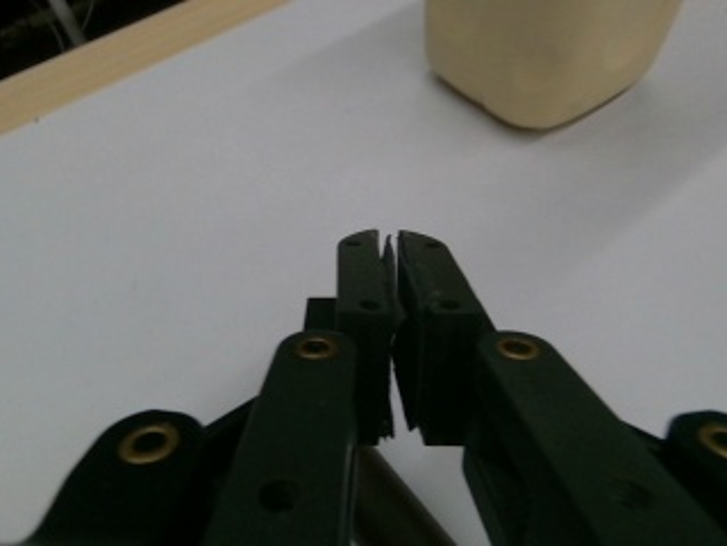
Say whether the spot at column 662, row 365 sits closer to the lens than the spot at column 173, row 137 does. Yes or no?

yes

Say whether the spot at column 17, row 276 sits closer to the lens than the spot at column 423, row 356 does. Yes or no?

no

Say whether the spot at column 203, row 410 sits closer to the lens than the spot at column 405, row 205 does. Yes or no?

yes

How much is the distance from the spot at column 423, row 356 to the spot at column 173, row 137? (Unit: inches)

7.8 inches

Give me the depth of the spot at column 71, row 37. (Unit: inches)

52.9 inches

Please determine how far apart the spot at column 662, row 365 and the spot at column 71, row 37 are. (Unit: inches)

64.7 inches

